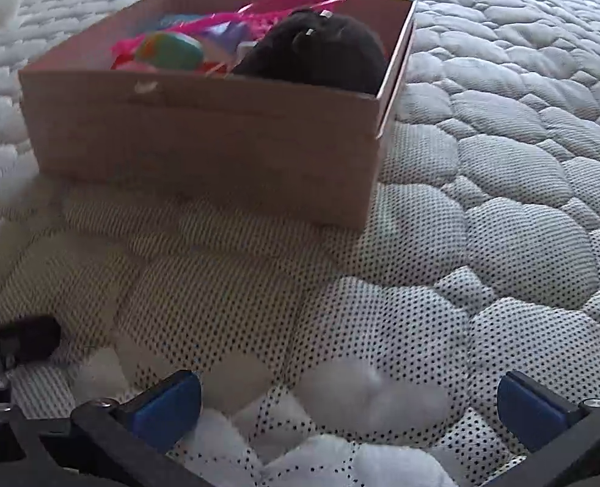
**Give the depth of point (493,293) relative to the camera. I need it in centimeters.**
about 18.7 centimeters

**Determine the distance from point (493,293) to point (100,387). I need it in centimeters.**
about 16.9 centimeters

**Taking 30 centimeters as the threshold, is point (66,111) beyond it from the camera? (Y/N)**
N

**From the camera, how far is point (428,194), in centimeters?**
about 23.0 centimeters

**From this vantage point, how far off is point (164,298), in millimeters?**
about 184 millimeters

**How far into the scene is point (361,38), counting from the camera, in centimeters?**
about 17.9 centimeters

